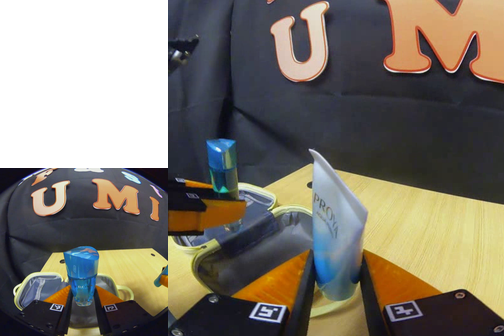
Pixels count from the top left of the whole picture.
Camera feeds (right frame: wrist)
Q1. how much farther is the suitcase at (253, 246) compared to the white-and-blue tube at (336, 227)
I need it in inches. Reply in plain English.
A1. By about 11.5 inches.

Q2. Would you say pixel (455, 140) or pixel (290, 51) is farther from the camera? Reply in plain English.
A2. Probably pixel (290, 51).

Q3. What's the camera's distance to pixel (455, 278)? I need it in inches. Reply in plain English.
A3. Roughly 11.4 inches from the viewpoint.

